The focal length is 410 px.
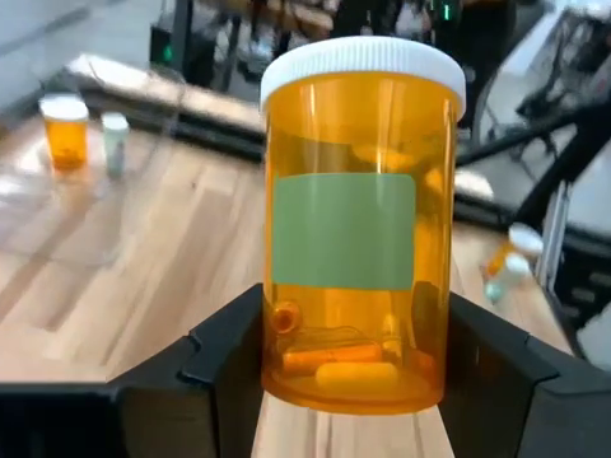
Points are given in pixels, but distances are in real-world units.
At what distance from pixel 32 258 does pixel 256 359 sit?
0.38 m

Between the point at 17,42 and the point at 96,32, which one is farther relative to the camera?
the point at 96,32

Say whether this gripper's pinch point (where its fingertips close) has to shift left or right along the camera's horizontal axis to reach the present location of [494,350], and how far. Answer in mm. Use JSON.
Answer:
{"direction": "right", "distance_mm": 20}

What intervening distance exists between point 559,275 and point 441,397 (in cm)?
72.5

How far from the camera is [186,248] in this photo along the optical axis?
1.457 ft

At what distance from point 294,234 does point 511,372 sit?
0.04m

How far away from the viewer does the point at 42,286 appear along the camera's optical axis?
36.2 centimetres

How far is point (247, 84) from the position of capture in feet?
8.45

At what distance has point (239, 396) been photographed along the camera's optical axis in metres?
0.07

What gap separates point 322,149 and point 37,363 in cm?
33.2

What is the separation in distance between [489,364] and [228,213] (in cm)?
45.8

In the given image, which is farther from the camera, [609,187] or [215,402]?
[609,187]

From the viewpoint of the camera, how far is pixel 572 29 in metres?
4.04

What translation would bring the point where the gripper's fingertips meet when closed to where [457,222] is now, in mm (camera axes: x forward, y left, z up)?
(534, -227, 31)

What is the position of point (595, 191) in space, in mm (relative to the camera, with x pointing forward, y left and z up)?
(3073, -2202, 286)

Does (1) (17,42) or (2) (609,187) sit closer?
(1) (17,42)

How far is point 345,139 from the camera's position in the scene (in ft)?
0.26

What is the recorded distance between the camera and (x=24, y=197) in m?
0.33

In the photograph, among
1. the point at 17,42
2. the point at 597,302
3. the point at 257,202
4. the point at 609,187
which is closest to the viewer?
the point at 257,202

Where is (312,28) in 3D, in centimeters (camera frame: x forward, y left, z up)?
(139.5, -2.4, 67.9)

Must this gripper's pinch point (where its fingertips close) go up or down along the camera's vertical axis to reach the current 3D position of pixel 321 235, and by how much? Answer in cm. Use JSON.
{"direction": "up", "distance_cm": 1.9}

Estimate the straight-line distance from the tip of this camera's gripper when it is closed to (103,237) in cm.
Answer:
33.1

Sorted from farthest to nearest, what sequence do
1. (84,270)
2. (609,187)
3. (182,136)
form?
(609,187)
(182,136)
(84,270)

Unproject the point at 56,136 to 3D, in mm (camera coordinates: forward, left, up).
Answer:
(461, 277, 103)

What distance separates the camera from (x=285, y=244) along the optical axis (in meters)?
0.08

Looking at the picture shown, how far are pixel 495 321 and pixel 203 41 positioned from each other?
204.8 cm

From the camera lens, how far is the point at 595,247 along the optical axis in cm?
67.2
